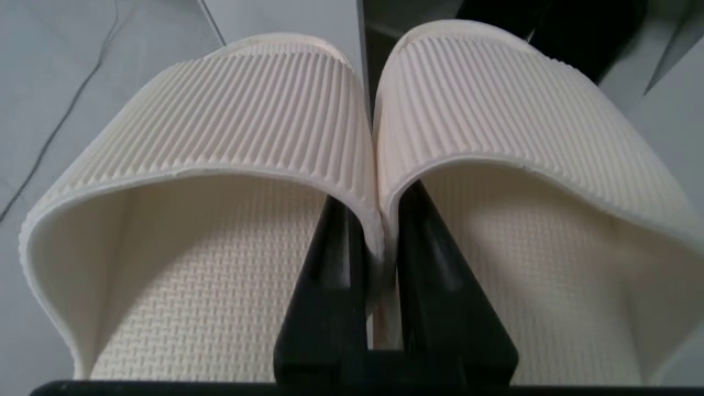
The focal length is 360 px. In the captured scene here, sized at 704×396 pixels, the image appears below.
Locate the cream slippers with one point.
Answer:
[221,143]

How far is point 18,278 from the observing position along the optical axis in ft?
2.609
